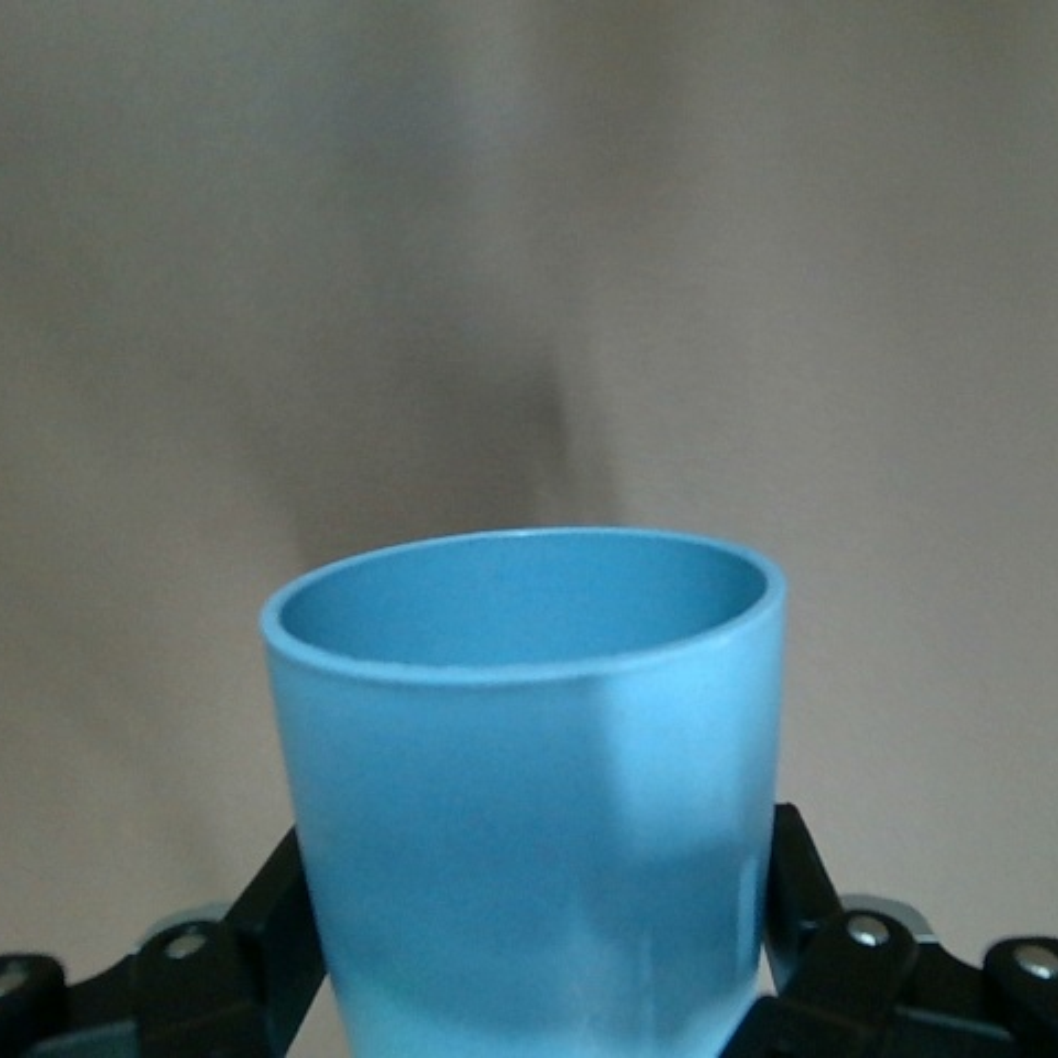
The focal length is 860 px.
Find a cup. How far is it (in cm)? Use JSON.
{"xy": [527, 717], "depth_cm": 10.1}
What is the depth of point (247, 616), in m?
0.235
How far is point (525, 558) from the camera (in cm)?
17.0
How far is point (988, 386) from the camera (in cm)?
25.7
